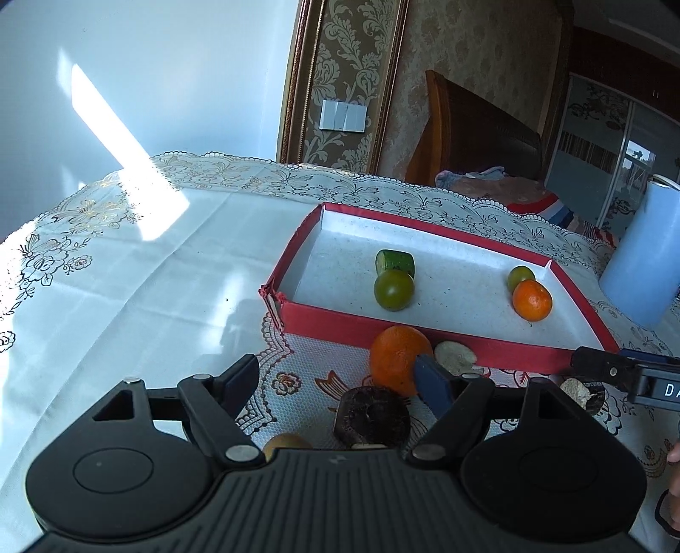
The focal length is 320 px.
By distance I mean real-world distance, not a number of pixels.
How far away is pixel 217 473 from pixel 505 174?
197.2cm

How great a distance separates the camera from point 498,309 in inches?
11.39

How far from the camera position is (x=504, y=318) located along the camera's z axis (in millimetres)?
277

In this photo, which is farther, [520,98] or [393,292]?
[520,98]

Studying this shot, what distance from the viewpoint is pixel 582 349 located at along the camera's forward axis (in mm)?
163

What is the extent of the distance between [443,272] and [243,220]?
0.236 m

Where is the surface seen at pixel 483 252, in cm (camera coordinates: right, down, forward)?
(18.1, -3.7, 36.0)

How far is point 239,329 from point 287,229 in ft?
0.562

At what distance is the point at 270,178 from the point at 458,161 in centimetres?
100.3

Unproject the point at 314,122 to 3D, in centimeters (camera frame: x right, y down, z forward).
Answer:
(-5.9, -45.1, 81.3)

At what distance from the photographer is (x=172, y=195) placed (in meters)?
0.395

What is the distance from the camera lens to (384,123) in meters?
0.977

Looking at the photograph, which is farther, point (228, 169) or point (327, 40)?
point (327, 40)

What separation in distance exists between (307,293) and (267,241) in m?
0.093

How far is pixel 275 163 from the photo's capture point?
594 mm

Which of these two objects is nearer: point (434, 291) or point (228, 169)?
point (434, 291)

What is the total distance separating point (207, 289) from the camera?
9.67 inches

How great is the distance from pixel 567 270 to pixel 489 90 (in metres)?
1.460

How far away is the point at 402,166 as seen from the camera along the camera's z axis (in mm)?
1221

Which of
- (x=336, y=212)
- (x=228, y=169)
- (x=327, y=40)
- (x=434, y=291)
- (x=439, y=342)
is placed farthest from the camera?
(x=327, y=40)

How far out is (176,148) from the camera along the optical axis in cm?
68.5

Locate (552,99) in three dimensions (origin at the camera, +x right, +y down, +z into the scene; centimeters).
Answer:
(186.5, -157.5, 191.8)

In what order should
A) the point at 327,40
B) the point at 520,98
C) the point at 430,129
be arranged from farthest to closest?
1. the point at 520,98
2. the point at 430,129
3. the point at 327,40
